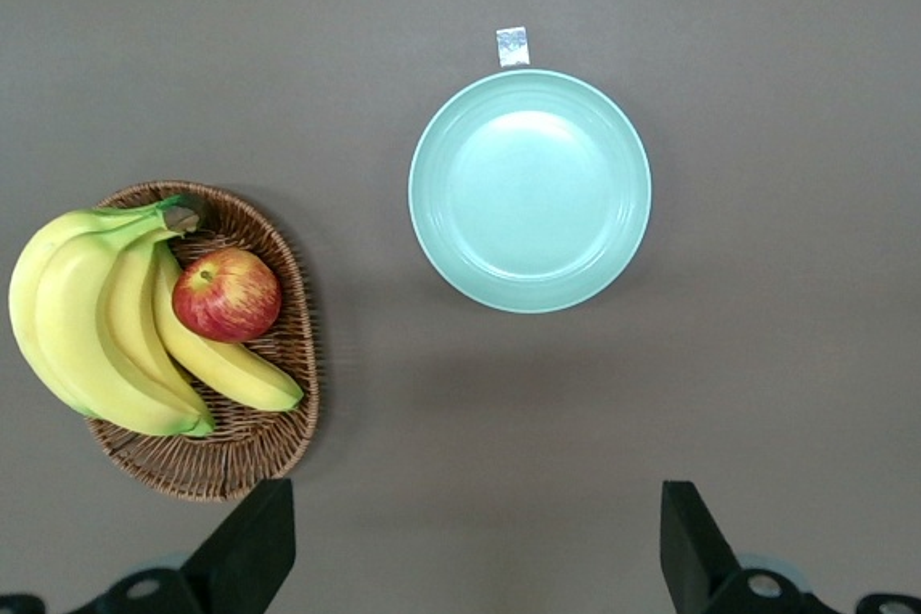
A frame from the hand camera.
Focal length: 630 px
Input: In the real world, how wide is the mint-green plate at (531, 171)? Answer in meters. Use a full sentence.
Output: The physical width of the mint-green plate at (531, 171) comes out to 0.197 meters.
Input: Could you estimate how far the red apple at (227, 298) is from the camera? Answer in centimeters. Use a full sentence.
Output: The red apple at (227, 298) lies at roughly 47.9 centimeters from the camera.
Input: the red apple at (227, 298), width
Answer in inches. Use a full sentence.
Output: To grasp the red apple at (227, 298), the gripper must open about 3.1 inches.
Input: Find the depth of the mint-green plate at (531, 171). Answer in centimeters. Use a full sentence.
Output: The estimated depth of the mint-green plate at (531, 171) from the camera is 52.4 centimeters.
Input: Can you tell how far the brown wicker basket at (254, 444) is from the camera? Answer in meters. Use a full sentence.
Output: The estimated depth of the brown wicker basket at (254, 444) from the camera is 0.561 meters.
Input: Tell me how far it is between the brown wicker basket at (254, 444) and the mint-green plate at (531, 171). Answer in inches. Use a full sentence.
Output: The mint-green plate at (531, 171) lies at a distance from the brown wicker basket at (254, 444) of about 13.8 inches.
